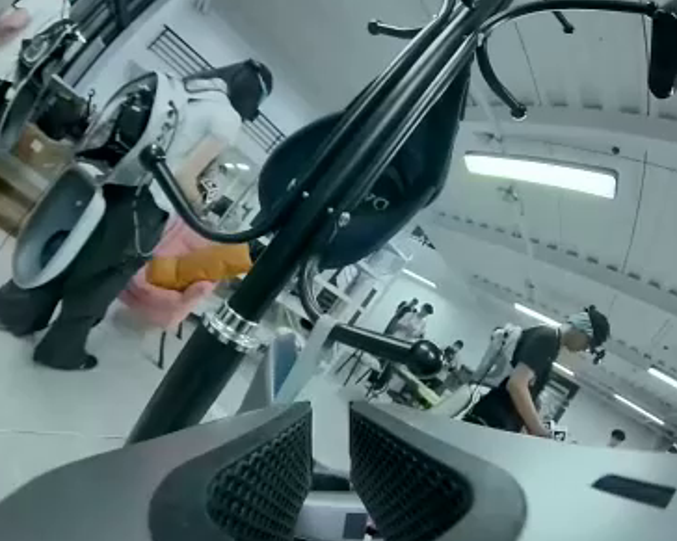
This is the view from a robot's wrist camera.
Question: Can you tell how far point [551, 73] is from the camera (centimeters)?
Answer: Approximately 128.0 cm

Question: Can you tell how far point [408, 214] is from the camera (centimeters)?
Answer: Approximately 24.7 cm

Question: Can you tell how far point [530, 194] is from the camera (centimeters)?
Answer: Approximately 237.2 cm

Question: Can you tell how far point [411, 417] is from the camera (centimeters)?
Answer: Approximately 9.4 cm

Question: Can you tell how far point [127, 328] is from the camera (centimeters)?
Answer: Approximately 155.4 cm

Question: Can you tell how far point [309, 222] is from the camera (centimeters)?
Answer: Approximately 21.2 cm

